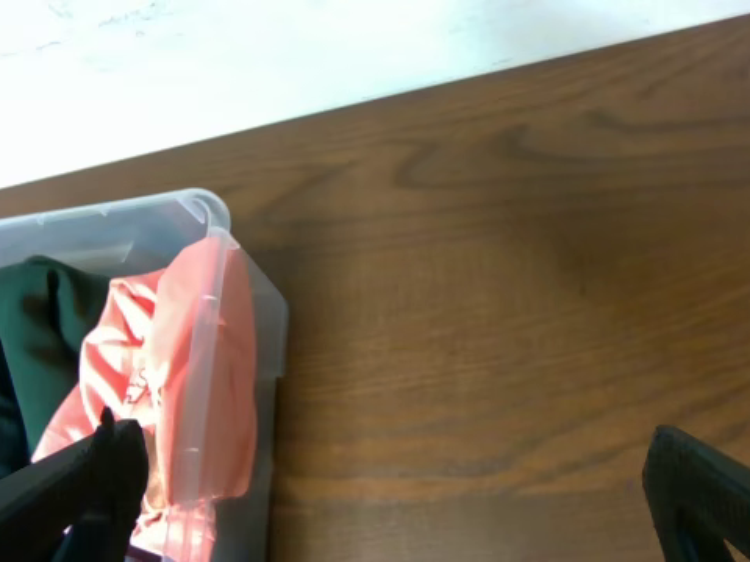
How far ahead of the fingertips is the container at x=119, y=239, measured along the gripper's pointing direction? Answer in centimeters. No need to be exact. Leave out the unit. 26
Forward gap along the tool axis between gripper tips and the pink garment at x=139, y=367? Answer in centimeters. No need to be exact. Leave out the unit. 18
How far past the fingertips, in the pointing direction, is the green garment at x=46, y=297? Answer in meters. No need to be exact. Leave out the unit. 0.21
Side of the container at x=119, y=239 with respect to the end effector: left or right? left
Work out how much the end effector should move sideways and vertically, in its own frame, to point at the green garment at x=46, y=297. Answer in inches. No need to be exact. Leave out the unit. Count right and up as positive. (-9, -3)
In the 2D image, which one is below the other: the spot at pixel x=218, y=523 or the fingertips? the spot at pixel x=218, y=523
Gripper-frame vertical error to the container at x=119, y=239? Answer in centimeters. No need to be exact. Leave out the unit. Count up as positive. -5
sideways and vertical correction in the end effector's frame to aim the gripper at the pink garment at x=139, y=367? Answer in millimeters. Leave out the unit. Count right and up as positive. (-155, -104)
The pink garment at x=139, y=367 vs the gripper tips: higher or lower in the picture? higher
